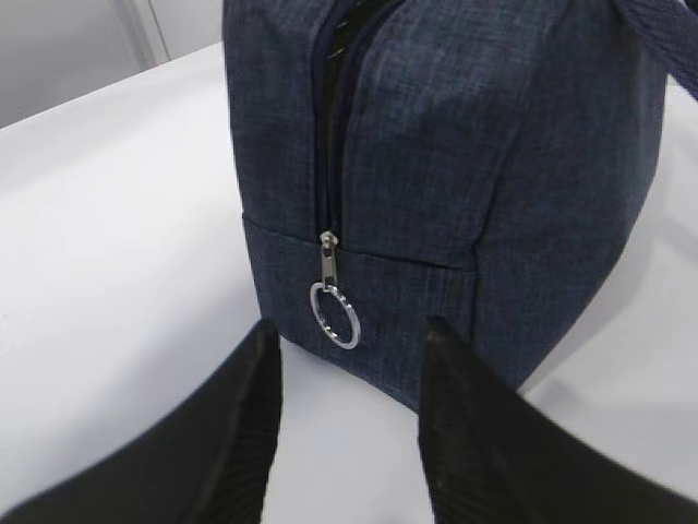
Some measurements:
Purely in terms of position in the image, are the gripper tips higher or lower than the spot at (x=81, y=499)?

higher

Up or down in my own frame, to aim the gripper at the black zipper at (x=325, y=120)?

up

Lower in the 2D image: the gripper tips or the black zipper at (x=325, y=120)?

the gripper tips

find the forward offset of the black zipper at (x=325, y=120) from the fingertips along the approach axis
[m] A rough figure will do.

0.08 m

